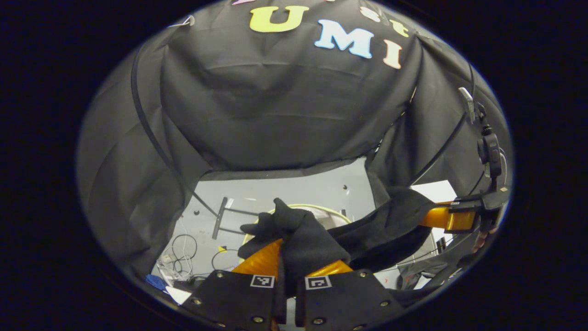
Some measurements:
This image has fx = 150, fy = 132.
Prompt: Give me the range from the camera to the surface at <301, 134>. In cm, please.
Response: Close to 97.6 cm.

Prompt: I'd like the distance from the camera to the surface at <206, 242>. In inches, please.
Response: Estimated at 27.4 in.

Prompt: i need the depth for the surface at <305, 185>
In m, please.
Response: Its depth is about 1.150 m.

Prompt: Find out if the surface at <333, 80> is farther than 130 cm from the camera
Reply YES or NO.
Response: NO.

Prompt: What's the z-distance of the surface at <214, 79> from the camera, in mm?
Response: About 560 mm.

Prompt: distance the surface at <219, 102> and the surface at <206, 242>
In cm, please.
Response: approx 97.0 cm

